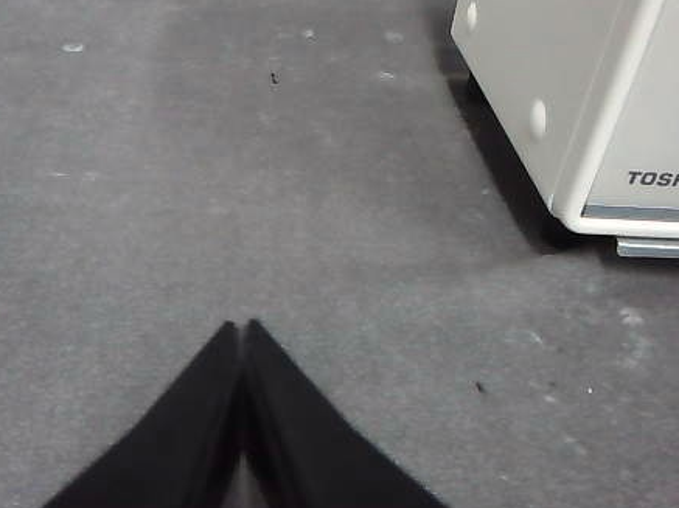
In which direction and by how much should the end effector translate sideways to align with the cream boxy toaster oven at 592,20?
Right 0.135m
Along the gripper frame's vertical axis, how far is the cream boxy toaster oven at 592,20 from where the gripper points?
Up 0.029m
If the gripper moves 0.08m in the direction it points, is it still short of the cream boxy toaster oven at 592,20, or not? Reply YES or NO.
YES
